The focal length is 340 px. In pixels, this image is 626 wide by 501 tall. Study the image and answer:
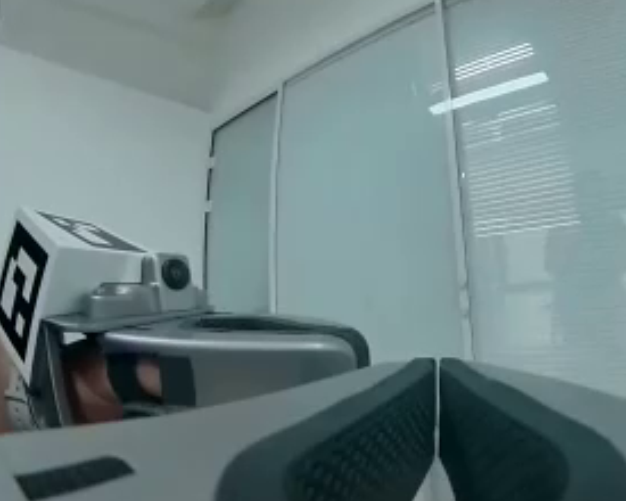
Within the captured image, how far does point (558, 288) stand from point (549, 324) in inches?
4.73

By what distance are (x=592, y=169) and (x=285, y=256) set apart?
4.900 feet

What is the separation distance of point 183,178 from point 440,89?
2.044 meters

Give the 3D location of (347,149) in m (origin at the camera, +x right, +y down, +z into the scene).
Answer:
(0.145, -0.469, 1.579)

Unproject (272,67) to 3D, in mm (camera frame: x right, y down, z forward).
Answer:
(-324, -1170, 2134)

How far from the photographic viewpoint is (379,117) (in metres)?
1.434

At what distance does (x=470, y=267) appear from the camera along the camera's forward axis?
1.107m

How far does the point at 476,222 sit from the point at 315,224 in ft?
2.746

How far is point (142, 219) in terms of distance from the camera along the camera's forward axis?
2.458 meters

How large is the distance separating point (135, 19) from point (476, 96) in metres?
2.675

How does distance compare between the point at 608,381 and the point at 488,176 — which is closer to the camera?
the point at 608,381

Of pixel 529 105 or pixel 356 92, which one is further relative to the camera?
pixel 356 92

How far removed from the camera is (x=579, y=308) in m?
0.824

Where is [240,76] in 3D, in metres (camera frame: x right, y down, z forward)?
(-0.599, -1.252, 2.453)

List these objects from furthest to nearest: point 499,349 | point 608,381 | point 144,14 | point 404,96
point 144,14 → point 404,96 → point 499,349 → point 608,381

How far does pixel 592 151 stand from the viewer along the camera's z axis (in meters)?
0.772

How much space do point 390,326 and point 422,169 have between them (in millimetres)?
638

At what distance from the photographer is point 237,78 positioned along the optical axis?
2.480m

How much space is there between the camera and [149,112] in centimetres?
247.5

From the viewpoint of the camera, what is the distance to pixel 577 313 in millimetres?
829

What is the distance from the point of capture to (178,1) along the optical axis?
97.81 inches

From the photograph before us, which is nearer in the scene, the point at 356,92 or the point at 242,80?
the point at 356,92

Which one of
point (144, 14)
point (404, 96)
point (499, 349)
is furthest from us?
point (144, 14)
